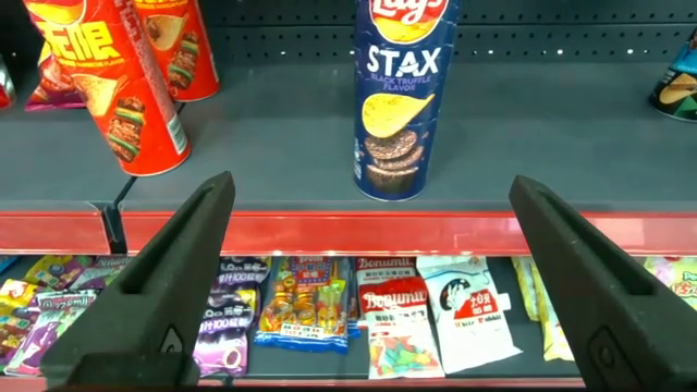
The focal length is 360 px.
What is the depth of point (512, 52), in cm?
49.8
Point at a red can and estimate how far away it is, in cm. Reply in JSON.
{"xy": [90, 28], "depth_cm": 24.9}
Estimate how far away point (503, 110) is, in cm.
41.4
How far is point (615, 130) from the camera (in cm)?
38.3
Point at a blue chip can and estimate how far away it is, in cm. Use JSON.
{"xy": [405, 27], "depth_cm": 20.2}
